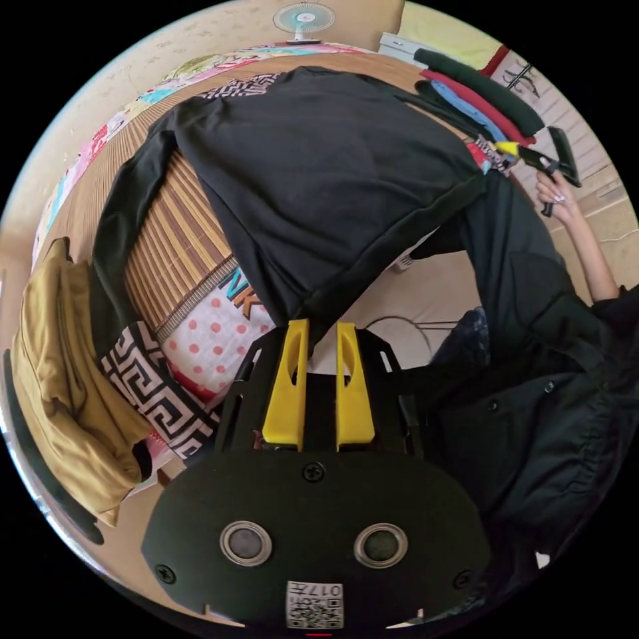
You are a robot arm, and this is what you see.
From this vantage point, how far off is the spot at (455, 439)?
Roughly 164 mm from the viewpoint.
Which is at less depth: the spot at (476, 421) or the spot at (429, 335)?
It's the spot at (476, 421).
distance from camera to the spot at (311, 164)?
It's about 155 mm away.
